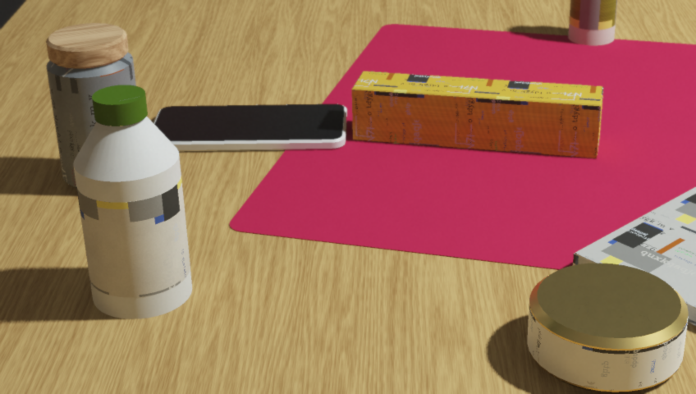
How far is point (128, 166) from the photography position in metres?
0.67

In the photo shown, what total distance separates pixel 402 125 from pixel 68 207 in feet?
0.84

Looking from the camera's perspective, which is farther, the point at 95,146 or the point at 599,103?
the point at 599,103

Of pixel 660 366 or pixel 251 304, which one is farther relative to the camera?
pixel 251 304

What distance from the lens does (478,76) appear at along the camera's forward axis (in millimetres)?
1037

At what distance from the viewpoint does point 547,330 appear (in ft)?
2.06

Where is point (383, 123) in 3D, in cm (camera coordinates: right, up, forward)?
(2.7, 5.6, 91.1)

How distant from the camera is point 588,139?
2.876 feet

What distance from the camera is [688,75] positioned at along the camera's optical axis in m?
1.03

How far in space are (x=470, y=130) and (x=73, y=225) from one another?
301 millimetres

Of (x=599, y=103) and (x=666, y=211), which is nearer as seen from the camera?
(x=666, y=211)

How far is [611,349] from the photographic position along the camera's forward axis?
611 millimetres

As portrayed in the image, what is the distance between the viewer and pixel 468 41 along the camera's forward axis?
111.8 centimetres

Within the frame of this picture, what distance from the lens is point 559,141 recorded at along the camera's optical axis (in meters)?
0.88

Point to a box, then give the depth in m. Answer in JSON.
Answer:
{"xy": [478, 113], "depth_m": 0.889}

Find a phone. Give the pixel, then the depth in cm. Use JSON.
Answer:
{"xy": [254, 126], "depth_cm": 93.1}

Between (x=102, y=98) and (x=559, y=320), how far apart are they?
0.921ft

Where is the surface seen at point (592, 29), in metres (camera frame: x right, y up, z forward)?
(0.225, 0.154, 1.093)

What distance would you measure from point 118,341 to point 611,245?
30.8 cm
